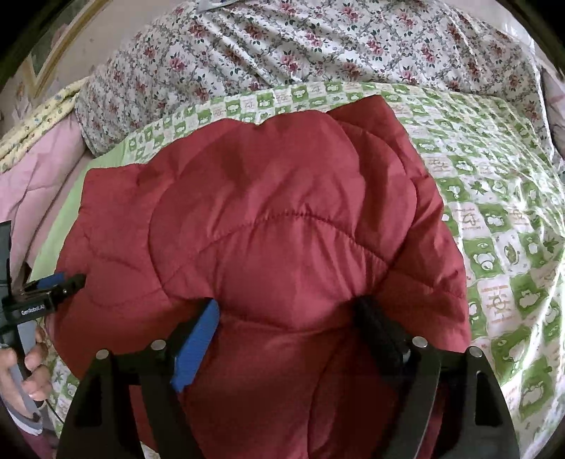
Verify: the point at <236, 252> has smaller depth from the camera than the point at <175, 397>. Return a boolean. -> false
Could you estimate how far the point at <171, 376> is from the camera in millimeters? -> roughly 53 mm
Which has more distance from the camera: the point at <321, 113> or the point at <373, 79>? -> the point at <373, 79>
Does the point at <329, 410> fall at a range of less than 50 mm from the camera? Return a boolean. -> false
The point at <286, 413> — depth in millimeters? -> roughly 70 mm
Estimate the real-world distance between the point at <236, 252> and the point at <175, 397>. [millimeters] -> roughly 70 mm
